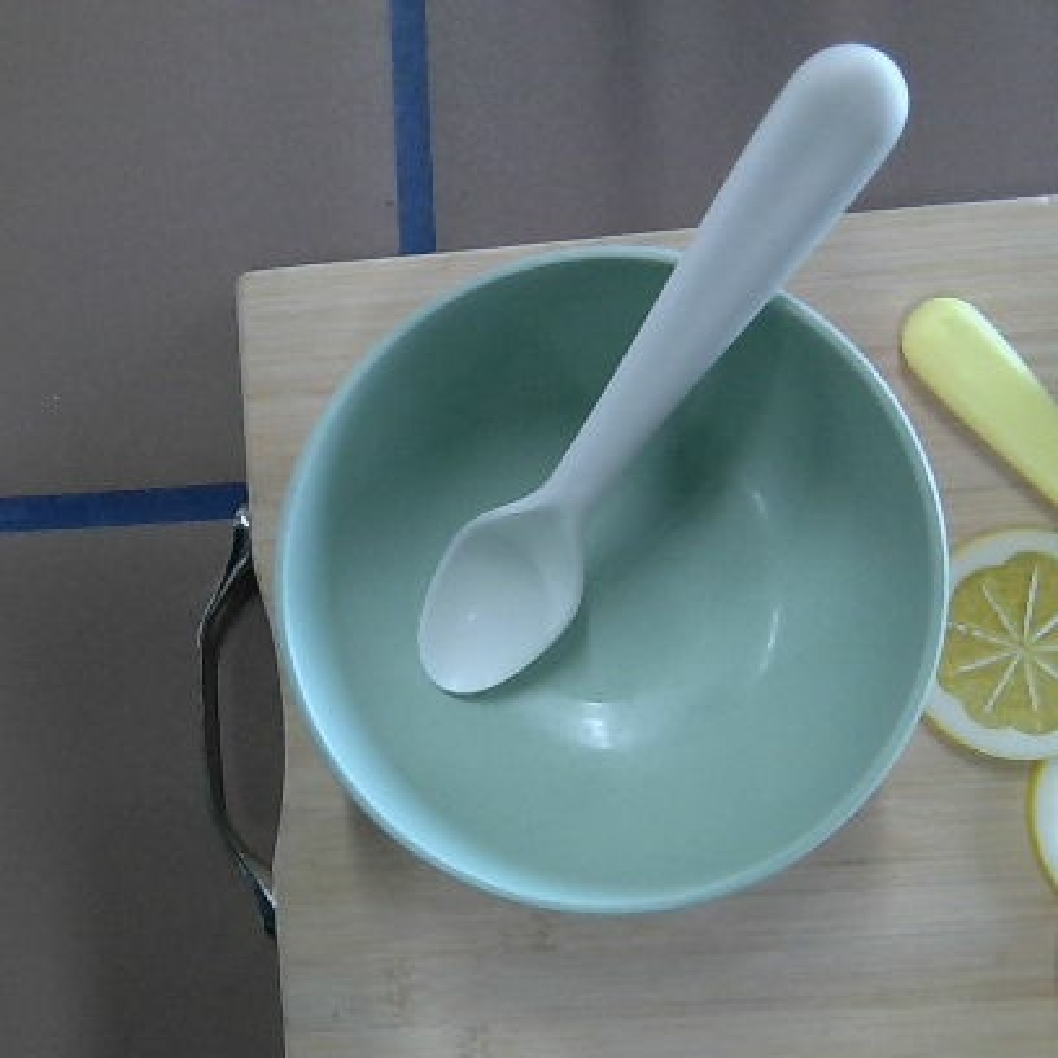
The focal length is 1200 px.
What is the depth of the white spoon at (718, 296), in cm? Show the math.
True size ≈ 16.2 cm
Edges: (436, 683), (893, 59)
Apparent size = √((893 − 436)² + (683 − 59)²) = 773 px
Distance = focal length × true size / apparent size = 1200 × 16.2 / 773 = 25.1 cm
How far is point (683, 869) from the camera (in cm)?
25.0
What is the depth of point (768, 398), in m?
0.27
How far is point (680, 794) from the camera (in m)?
0.27
